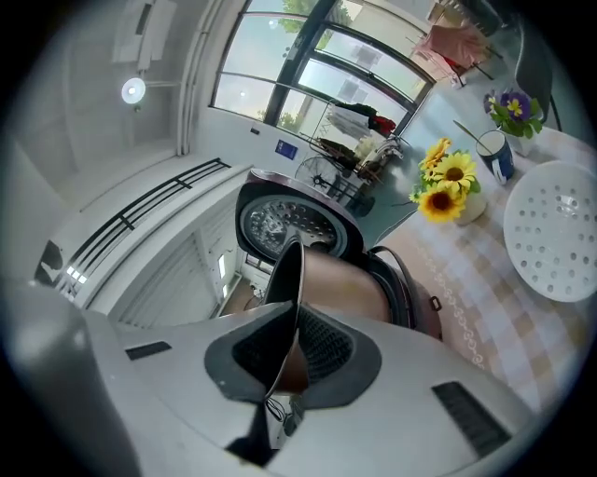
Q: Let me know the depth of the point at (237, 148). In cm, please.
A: Looks like 292.0 cm.
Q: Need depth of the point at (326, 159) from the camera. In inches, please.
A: Somewhere near 103.1 in.
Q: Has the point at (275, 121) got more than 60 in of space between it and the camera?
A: Yes.
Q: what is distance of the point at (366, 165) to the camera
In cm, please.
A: 233.5 cm.
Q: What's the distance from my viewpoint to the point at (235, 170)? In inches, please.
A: 103.7 in, roughly.
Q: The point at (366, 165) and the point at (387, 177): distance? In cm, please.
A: Looks like 50.0 cm.
